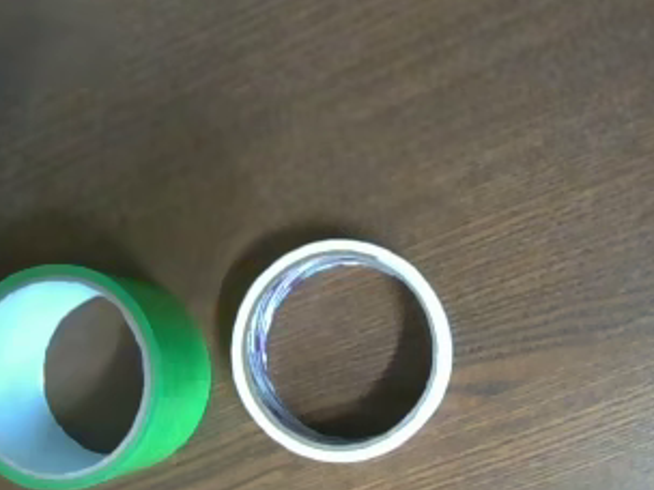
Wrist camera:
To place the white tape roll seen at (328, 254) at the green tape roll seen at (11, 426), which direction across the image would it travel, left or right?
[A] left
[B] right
A
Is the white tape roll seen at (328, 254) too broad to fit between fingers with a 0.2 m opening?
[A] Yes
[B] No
B
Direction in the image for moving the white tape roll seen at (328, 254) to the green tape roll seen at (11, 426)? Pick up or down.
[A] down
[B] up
A
